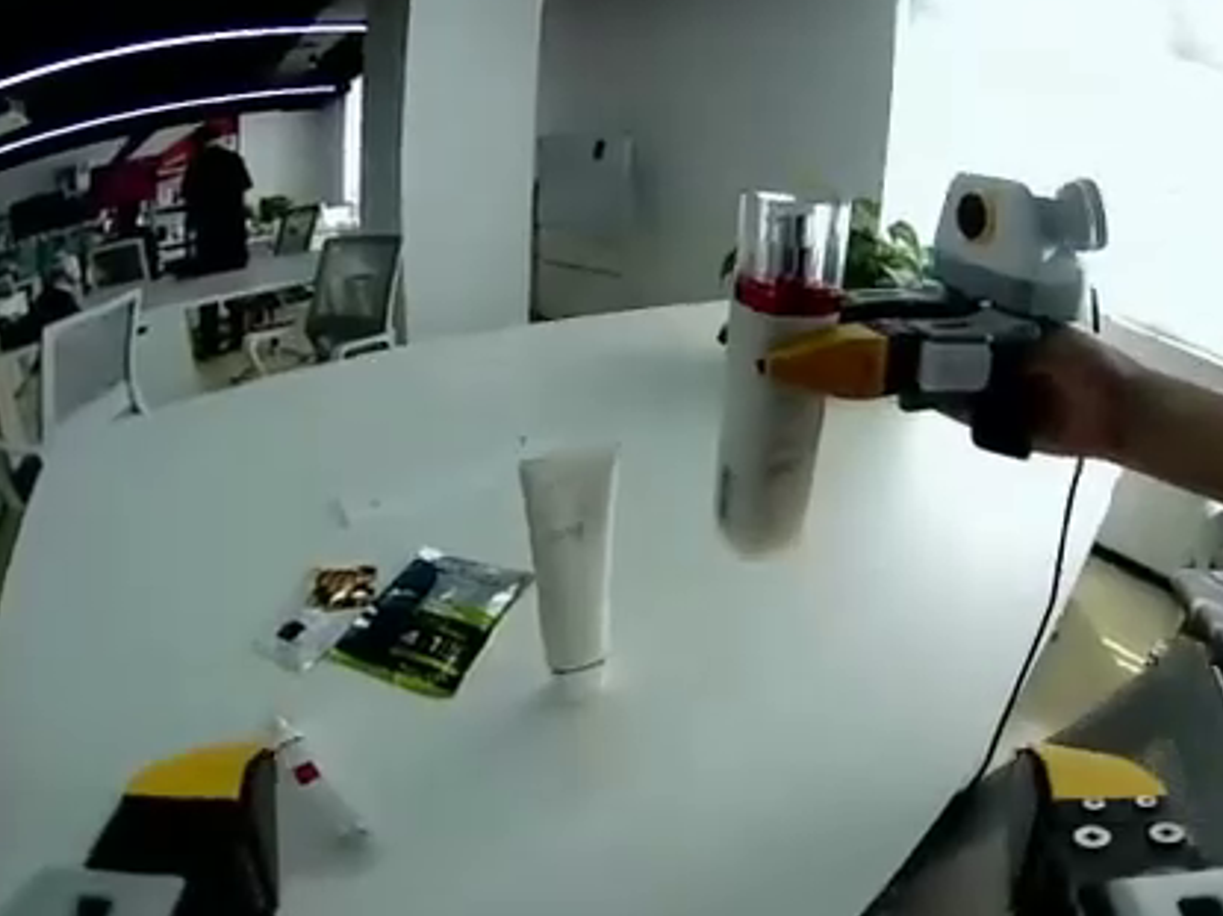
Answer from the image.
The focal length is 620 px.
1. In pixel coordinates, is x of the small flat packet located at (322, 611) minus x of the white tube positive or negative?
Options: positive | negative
negative
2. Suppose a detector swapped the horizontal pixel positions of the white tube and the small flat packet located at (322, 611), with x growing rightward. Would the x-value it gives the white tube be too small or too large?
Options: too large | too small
too small
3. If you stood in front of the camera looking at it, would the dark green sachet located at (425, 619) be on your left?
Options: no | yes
no
